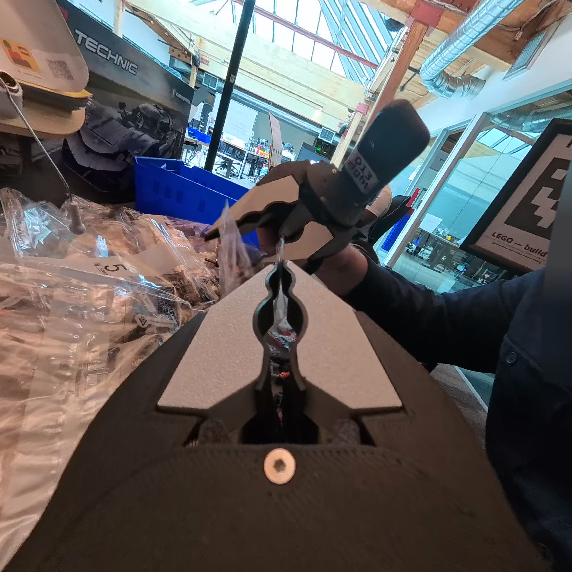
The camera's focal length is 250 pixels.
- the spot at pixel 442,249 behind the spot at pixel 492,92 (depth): 111 centimeters.
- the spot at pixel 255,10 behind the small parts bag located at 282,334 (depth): 441 centimeters.
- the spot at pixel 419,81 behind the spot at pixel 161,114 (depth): 407 centimeters.
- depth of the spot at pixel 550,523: 23 centimeters.
